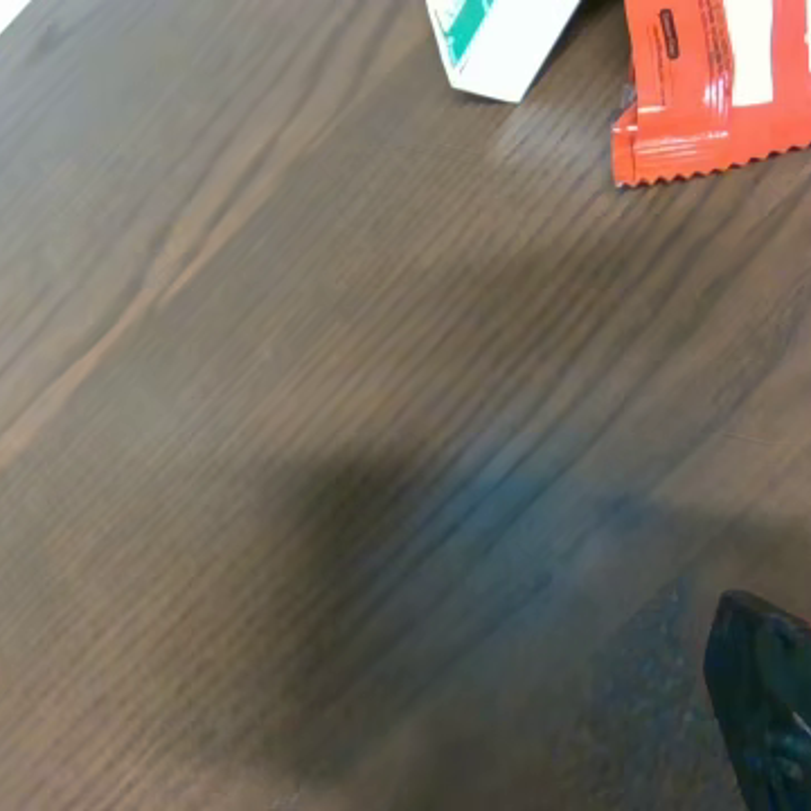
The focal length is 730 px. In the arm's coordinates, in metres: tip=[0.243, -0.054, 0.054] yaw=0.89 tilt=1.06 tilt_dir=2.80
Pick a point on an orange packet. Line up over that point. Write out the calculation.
Orange packet: at (737, 66)
Spot straight below the gripper: (496, 729)
Gap right in the image ≈ 0.079 m
Gap up in the image ≈ 0.132 m
Image right, in the arm's axes = (cos(yaw), sin(yaw)) = (cos(0.89), sin(0.89)) = (0.629, 0.777)
Image up, in the arm's axes = (-sin(yaw), cos(yaw)) = (-0.777, 0.629)
Move = gap right · image right + gap up · image up = 0.079 · (0.629, 0.777) + 0.132 · (-0.777, 0.629) = (-0.053, 0.144) m
New position = tip + move = (0.243, -0.054) + (-0.053, 0.144) = (0.190, 0.090) m
Length of the move = √((-0.053)² + 0.144²) = 0.153 m
Lined up to begin with (within 0.02 m)? 0.153 ≥ 0.02, so no
